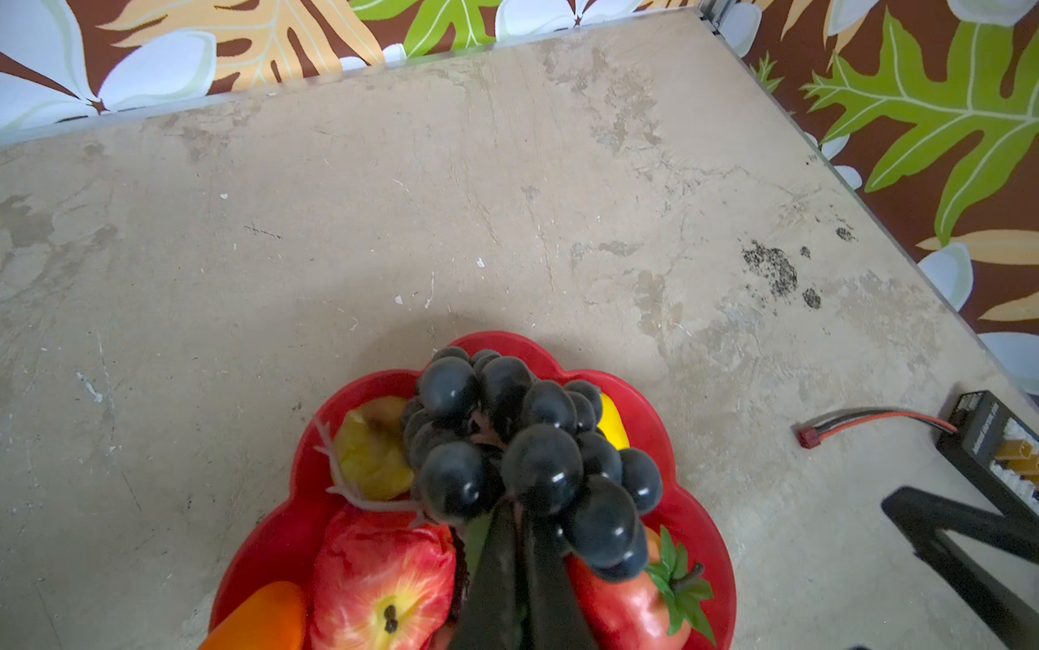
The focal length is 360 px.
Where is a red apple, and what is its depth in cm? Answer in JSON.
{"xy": [384, 565], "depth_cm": 15.8}
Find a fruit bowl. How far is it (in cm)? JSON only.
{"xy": [276, 553], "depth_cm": 18.1}
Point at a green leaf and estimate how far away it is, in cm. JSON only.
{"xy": [687, 603], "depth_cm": 17.9}
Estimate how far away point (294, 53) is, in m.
0.358
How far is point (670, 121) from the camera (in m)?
0.401
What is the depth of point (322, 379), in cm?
25.4
